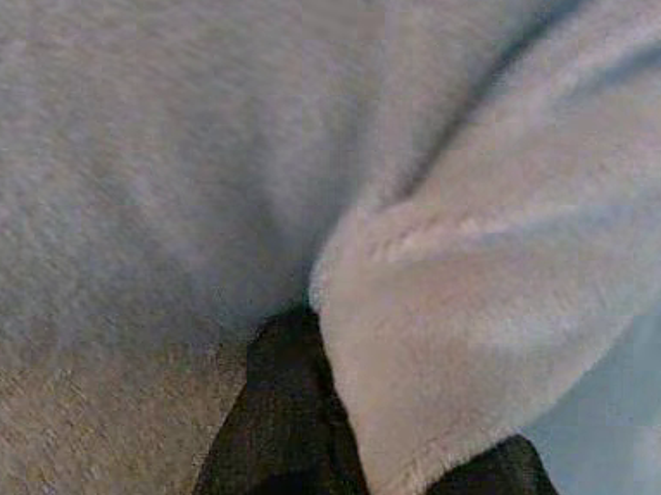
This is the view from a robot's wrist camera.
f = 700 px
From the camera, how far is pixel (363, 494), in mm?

63 millimetres

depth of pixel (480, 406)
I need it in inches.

2.5 inches

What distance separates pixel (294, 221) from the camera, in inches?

3.0 inches

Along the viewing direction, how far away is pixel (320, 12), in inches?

2.6 inches

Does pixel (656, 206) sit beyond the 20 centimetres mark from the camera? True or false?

false

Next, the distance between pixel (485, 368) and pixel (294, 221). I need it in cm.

2.5 centimetres

